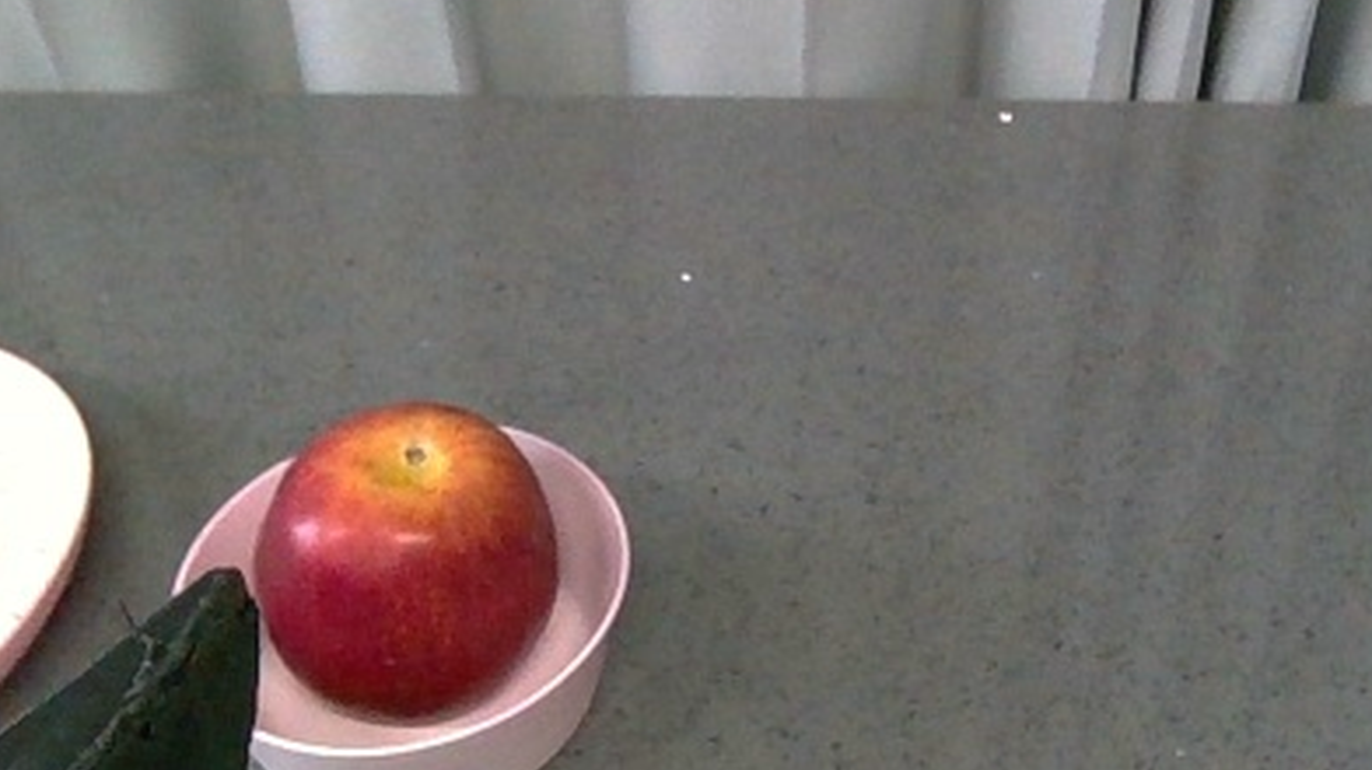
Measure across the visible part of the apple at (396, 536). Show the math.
Real size ≈ 7.9 cm
Endpoints: (356, 414), (454, 706)
Size in pixels = √((454 − 356)² + (706 − 414)²) = 308 px
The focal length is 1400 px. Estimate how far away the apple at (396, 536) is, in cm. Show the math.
Distance = focal length × real size ÷ size in pixels = 1400 × 7.9 ÷ 308 = 35.9 cm
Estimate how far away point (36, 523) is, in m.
0.441
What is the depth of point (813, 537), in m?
0.448
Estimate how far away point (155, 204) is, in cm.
63.3
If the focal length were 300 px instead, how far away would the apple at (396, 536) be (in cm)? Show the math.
Distance = focal length × real size ÷ size in pixels = 300 × 7.9 ÷ 308 = 7.7 cm
